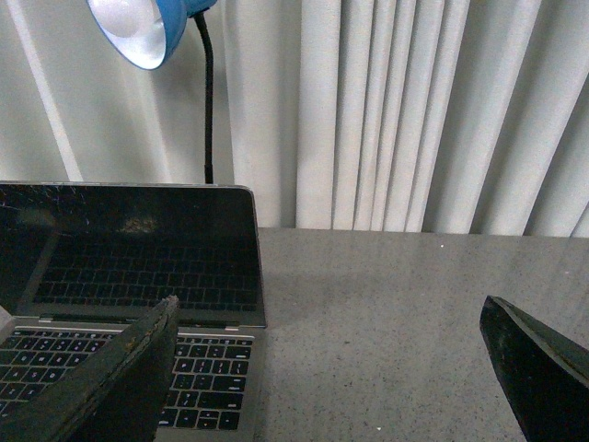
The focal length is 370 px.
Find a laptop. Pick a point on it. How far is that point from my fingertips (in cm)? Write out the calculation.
Where the fingertips would meet: at (323, 307), depth ≈ 10.0 cm
Laptop: at (80, 278), depth ≈ 37.7 cm
Ahead = object depth − fingertip depth = 37.7 − 10.0 = 27.7 cm
Right of the fingertips ≈ -23.0 cm
Down from the fingertips ≈ 3.3 cm
Straight-line distance = √(ahead² + right² + down²) = √(27.7² + (-23.0)² + 3.3²) = 36.2 cm
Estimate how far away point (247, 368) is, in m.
0.38
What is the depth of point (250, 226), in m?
0.31
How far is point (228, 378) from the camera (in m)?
0.36
